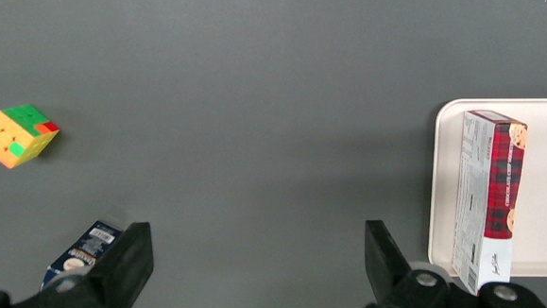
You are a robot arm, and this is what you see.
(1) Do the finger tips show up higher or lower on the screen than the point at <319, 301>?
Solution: higher
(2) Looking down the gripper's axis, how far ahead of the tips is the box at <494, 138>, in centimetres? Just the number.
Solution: 26.6
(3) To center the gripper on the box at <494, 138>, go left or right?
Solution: right
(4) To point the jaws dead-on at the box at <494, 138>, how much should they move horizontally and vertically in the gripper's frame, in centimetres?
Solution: right 26.5 / down 3.2
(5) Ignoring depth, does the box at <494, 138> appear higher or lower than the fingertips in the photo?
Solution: higher
